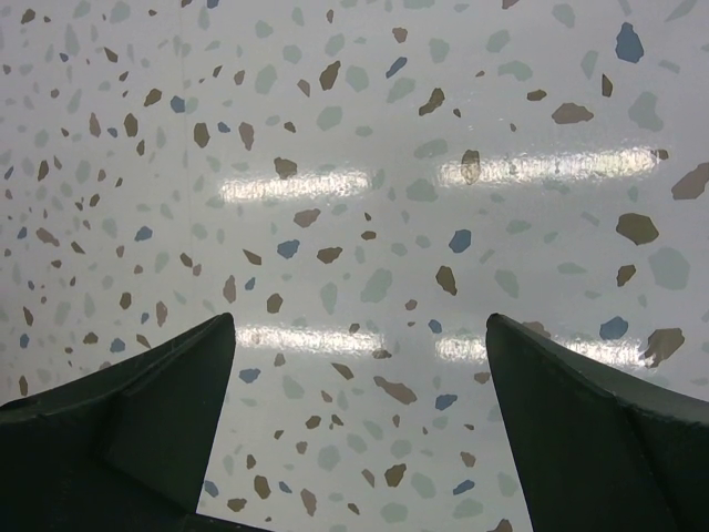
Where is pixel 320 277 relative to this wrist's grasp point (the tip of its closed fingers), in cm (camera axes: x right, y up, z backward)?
(-2.8, 1.5, -15.5)

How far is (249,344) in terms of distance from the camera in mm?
329

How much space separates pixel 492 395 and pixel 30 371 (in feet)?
1.404

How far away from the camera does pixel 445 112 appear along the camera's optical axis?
0.267 meters

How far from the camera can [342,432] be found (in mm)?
308

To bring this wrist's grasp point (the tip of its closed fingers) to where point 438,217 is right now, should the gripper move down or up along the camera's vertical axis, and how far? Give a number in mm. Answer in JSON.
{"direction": "up", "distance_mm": 52}

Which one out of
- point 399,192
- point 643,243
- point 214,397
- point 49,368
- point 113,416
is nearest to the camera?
point 113,416

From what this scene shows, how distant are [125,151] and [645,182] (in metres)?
0.372

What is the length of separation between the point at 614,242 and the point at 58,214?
44.0cm

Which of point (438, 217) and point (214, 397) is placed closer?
point (214, 397)

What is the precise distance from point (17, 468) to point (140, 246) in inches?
13.17

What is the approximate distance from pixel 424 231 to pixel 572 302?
9.6 cm

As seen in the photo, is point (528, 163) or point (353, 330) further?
point (353, 330)

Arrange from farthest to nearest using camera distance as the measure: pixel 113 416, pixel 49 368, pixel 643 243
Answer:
pixel 49 368 → pixel 643 243 → pixel 113 416

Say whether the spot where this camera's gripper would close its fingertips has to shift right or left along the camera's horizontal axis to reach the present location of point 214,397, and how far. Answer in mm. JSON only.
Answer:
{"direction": "left", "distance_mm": 43}

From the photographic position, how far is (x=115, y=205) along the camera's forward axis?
363mm

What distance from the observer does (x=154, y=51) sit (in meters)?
0.337

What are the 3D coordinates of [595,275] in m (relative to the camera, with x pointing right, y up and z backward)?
(0.132, -0.001, -0.247)

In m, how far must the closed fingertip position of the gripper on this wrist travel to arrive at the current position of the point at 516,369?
0.053

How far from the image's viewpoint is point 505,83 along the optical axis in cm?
25.4

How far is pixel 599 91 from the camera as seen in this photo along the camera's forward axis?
23.8 centimetres

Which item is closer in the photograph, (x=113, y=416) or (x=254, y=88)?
(x=113, y=416)

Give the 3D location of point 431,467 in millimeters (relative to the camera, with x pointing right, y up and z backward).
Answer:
(45, -129, -288)

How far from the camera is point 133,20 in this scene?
0.341 m

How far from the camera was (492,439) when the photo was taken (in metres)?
0.273

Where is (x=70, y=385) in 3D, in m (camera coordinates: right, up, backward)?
(-0.060, -0.023, -0.088)

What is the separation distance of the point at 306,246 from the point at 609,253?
7.46 inches
